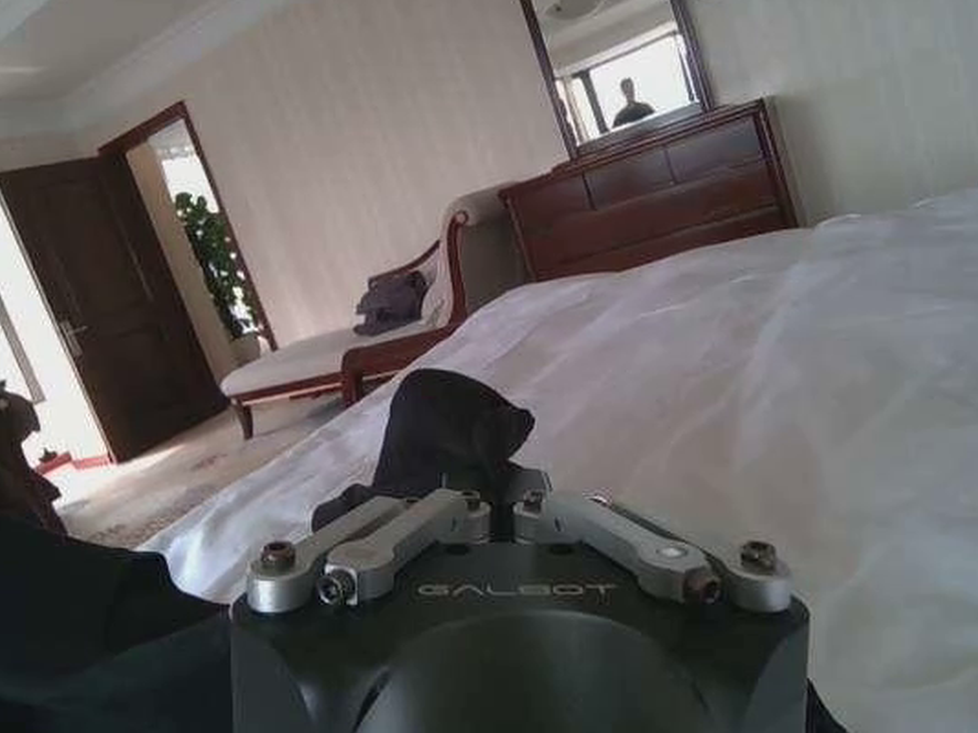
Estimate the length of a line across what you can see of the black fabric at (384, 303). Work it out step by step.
True size ≈ 37.2 cm
Opposite edges: (358, 313), (425, 290)
Apparent size = √((425 − 358)² + (313 − 290)²) = 71 px
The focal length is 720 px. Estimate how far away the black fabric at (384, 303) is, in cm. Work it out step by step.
Distance from the camera = focal length × true size ÷ apparent size = 720 × 37.2 ÷ 71 = 377.2 cm
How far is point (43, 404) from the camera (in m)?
4.852
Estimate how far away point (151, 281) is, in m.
5.087
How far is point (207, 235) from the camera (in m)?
5.287
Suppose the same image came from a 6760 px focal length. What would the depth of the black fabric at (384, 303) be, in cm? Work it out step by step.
Distance from the camera = focal length × true size ÷ apparent size = 6760 × 37.2 ÷ 71 = 3541.9 cm
